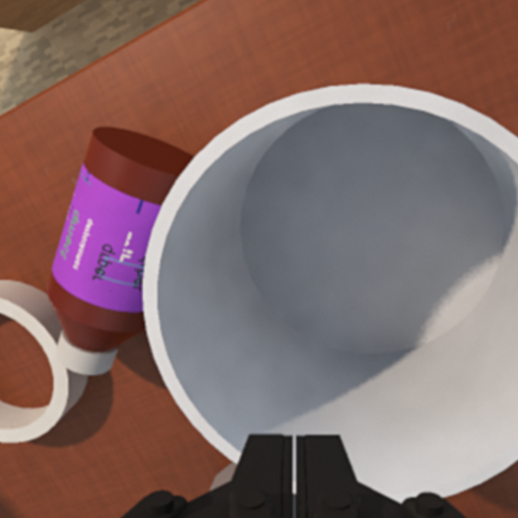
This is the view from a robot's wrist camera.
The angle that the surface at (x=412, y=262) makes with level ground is 0°.
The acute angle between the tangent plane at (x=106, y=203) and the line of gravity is 83°.
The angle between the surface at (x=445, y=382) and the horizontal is 89°.
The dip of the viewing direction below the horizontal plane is 70°.
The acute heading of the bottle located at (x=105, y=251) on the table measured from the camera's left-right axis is 68°.
